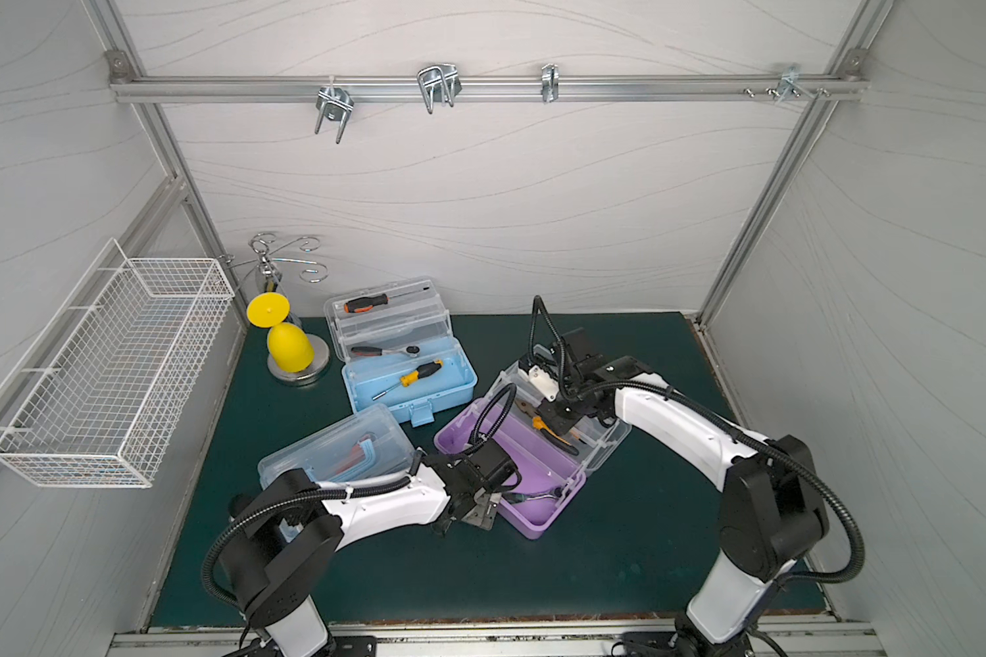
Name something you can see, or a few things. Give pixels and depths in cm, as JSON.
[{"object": "small metal clamp", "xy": [550, 85], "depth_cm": 80.5}, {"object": "orange black screwdriver in lid", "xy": [356, 306], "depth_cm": 105.9}, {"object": "wire hook rack", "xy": [270, 261], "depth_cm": 92.0}, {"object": "right metal bracket hook", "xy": [789, 81], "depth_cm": 78.5}, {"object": "yellow cone on metal stand", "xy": [294, 355], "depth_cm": 96.8}, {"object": "aluminium crossbar rail", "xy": [481, 86], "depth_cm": 79.9}]
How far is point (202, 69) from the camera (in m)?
0.815
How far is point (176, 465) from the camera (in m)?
0.934
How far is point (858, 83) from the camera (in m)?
0.798
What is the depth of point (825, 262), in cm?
88.4
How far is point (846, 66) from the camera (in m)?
0.801
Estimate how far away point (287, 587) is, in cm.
44.0
